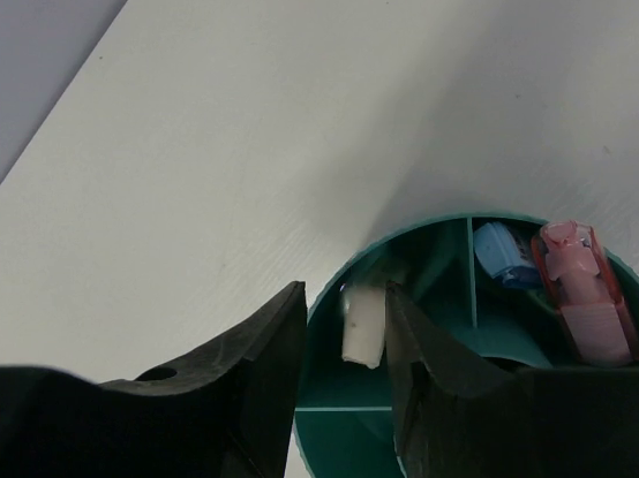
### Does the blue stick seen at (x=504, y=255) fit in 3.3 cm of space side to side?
yes

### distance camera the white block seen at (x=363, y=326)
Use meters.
0.18 m

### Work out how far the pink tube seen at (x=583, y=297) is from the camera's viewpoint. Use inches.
6 in

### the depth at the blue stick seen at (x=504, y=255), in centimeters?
16 cm

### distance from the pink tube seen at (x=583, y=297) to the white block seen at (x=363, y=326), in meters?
0.08 m

